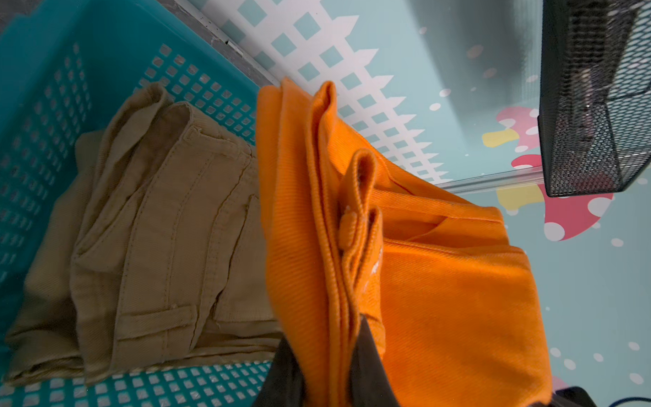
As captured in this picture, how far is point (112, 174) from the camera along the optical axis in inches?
6.98

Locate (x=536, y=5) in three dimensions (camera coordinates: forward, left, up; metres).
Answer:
(0.309, -0.276, 0.244)

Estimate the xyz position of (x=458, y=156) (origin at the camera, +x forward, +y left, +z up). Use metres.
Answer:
(0.651, -0.361, 0.121)

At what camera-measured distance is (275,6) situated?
1.052 feet

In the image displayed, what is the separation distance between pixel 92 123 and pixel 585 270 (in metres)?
0.935

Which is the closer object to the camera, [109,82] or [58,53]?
[58,53]

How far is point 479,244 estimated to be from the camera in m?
0.185

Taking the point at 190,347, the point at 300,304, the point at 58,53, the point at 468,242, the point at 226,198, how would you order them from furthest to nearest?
the point at 226,198, the point at 190,347, the point at 468,242, the point at 58,53, the point at 300,304

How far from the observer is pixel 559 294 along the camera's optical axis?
1.968 feet

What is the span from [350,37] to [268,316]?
0.382 m

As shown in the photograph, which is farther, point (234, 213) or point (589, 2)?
point (234, 213)

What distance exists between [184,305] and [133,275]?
4.7 cm

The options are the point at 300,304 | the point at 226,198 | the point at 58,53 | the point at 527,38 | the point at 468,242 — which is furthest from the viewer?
the point at 527,38

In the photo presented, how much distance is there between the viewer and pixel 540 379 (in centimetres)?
15.1

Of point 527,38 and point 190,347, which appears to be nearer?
point 190,347

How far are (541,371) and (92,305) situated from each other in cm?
30.1

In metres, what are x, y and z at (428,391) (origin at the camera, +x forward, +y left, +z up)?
(0.141, -0.059, -0.101)

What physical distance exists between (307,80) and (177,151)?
1.012 ft

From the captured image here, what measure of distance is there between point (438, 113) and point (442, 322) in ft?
1.498

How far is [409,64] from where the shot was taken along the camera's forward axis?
397mm

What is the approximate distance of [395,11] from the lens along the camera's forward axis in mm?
321

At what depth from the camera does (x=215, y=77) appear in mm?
203

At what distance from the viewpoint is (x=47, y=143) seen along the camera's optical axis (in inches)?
5.73
